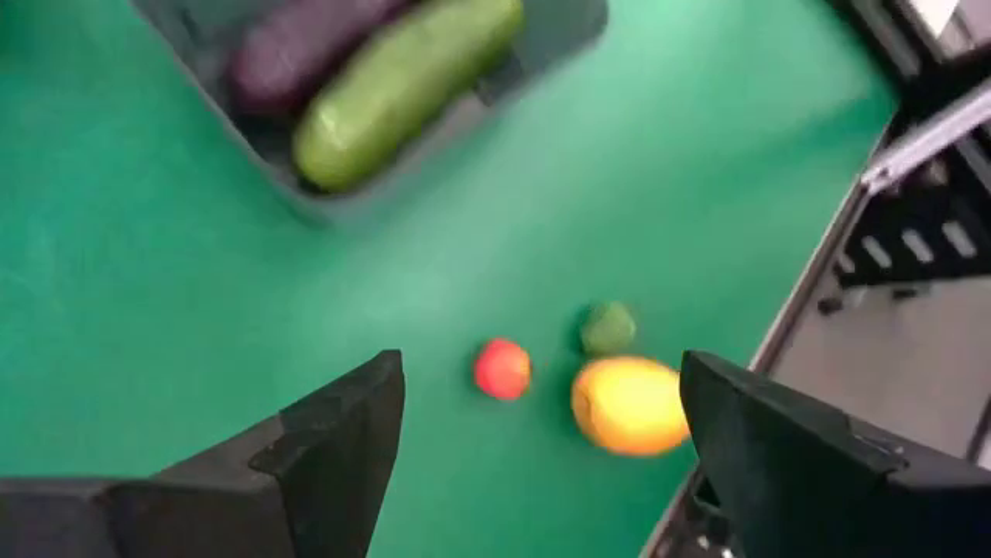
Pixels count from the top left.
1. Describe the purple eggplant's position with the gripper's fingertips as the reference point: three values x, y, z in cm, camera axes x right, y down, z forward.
(-10.6, -13.5, 13.2)
